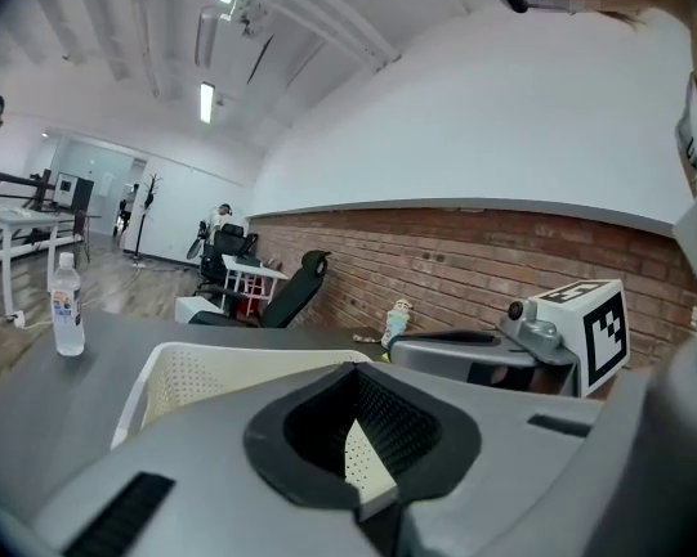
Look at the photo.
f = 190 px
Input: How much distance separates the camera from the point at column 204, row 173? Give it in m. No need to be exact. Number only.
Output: 3.44
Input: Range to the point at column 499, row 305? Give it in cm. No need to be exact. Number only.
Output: 62
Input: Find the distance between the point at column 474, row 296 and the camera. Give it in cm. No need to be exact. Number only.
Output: 70
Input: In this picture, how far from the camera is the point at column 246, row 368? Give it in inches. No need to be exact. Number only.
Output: 11
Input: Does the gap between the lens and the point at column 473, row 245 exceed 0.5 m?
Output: yes
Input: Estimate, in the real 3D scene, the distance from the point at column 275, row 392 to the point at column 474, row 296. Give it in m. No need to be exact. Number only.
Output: 0.82
